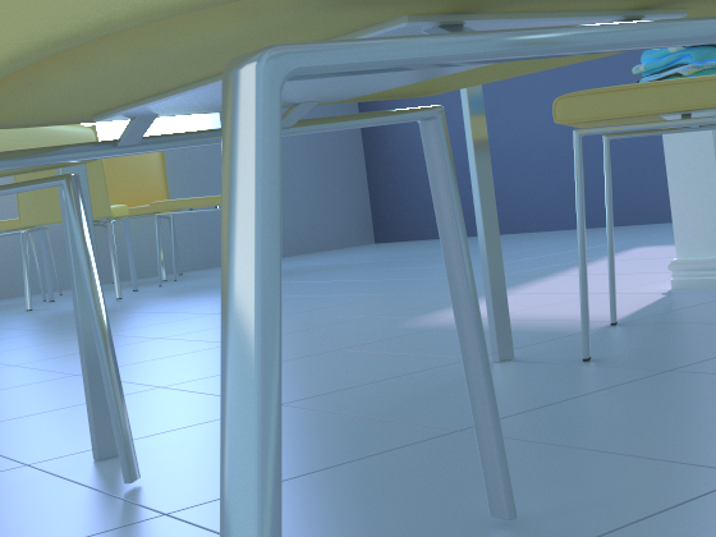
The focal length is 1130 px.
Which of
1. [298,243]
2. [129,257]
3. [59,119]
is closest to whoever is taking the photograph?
[59,119]

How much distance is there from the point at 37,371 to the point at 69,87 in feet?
6.37

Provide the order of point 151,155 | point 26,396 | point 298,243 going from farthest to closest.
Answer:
point 298,243 → point 151,155 → point 26,396

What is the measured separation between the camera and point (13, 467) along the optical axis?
1.38m

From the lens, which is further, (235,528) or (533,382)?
(533,382)

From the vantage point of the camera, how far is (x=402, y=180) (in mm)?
6806

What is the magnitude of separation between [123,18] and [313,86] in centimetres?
24

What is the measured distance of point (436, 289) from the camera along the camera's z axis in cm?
314

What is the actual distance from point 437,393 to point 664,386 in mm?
304

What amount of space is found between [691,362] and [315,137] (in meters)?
5.52

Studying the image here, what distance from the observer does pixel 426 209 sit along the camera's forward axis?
21.8 ft

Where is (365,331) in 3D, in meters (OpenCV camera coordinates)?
(0.01, 0.13, 2.33)

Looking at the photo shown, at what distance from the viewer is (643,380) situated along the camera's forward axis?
4.63 ft

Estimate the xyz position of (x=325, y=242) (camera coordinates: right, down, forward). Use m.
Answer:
(-0.20, -0.16, 6.92)

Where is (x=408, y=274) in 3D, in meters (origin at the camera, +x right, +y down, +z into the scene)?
(0.17, 0.02, 3.91)

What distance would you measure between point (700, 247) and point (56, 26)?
6.87 ft

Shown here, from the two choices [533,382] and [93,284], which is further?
[533,382]

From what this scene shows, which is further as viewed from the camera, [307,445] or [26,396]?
[26,396]

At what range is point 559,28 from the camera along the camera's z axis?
417mm

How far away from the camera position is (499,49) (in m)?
0.40

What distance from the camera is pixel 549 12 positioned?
1.56 ft

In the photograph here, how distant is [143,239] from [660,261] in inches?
146

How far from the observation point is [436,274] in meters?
3.74
